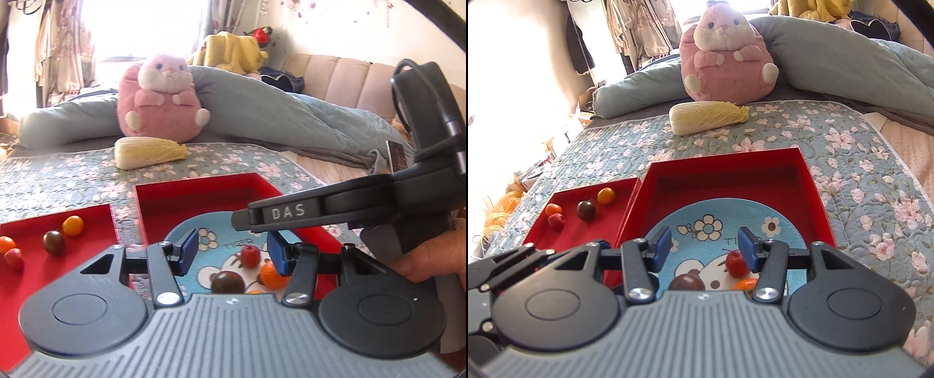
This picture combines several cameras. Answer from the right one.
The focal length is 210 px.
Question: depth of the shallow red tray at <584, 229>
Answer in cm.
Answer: around 34.9 cm

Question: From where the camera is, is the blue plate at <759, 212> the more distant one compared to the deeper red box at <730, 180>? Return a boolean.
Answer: false

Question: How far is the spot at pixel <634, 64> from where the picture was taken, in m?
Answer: around 2.028 m

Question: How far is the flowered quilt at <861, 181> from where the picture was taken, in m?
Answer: around 0.295 m

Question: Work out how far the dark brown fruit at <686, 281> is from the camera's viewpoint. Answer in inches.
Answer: around 7.8 in

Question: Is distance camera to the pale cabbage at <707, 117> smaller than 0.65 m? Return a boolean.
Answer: true

